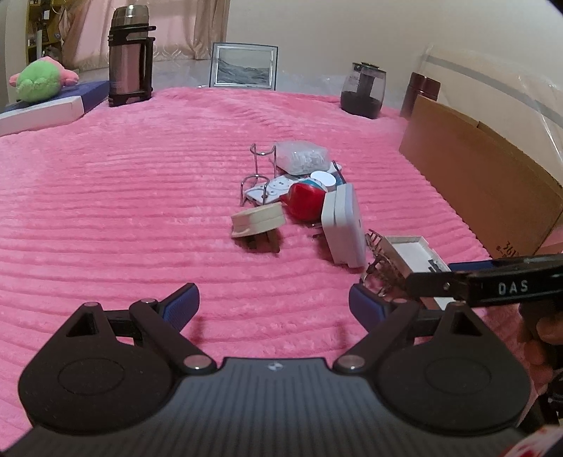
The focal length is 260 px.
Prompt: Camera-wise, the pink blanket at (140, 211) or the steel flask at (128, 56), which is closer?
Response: the pink blanket

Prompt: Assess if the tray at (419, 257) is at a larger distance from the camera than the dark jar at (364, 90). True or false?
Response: false

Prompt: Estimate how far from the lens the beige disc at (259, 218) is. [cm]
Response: 21.9 cm

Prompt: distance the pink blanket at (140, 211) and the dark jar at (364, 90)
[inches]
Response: 25.9 in

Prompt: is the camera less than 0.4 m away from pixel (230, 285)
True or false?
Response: true

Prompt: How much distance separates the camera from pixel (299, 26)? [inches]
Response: 43.5 in

